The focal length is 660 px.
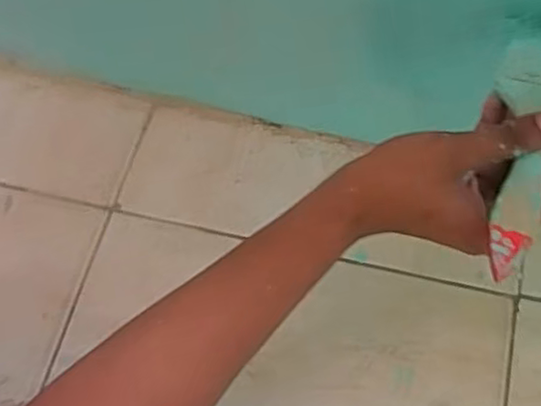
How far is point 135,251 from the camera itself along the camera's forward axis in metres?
0.648

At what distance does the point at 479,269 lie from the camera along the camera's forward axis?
0.608 metres

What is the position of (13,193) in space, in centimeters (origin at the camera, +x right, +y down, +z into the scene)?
(-25.1, -1.1, 67.8)

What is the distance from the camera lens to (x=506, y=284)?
1.957 ft

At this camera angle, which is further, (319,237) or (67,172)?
(67,172)

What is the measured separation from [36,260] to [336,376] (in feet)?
0.998

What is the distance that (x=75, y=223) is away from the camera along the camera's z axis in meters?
0.663

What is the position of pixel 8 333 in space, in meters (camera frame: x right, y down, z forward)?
(-0.234, 0.116, 0.630)

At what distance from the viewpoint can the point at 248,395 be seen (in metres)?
0.588

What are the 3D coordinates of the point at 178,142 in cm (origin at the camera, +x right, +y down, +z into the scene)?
(-9.3, -6.3, 68.2)

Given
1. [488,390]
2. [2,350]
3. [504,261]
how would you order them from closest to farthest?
1. [504,261]
2. [488,390]
3. [2,350]

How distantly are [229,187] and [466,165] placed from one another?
343 mm

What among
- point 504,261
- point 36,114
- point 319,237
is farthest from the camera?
point 36,114

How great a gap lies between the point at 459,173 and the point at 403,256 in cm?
27.9

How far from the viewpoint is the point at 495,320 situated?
23.15 inches

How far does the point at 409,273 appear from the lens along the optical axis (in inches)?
24.31

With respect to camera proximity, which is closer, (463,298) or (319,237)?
(319,237)

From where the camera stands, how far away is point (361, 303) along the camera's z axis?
2.003 ft

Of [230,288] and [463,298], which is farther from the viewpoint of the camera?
[463,298]

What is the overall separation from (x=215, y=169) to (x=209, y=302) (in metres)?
0.306

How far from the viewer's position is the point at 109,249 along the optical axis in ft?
2.134

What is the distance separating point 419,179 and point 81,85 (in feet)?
1.503

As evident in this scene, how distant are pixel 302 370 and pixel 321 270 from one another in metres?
0.242
